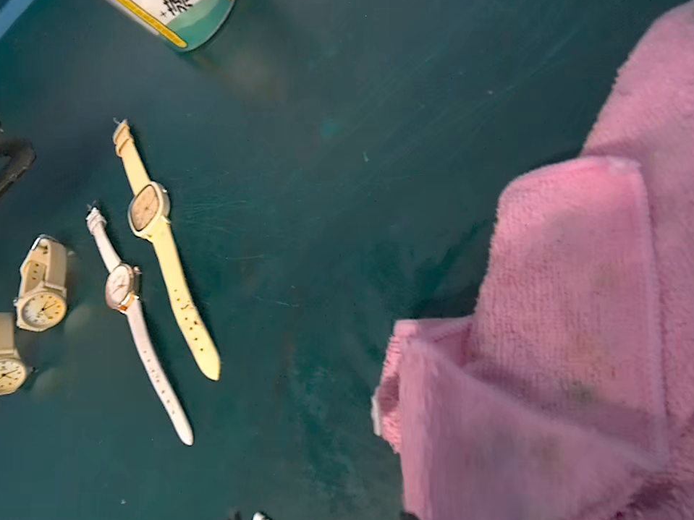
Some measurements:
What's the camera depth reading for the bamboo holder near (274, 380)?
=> No bamboo holder in view
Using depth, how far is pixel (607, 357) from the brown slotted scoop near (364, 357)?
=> Not in frame
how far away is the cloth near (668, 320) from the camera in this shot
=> 15.7 cm
